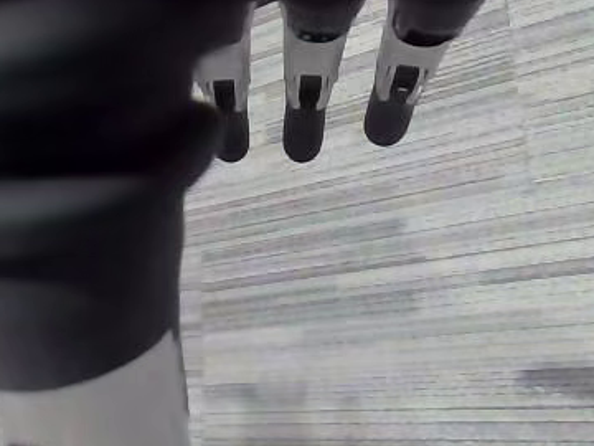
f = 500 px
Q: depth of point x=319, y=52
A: ~13.7 centimeters
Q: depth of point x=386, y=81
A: ~16.0 centimeters
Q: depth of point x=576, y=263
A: ~58.9 centimeters
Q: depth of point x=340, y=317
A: ~67.3 centimeters
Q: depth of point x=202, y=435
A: ~69.8 centimeters
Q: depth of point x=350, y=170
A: ~74.4 centimeters
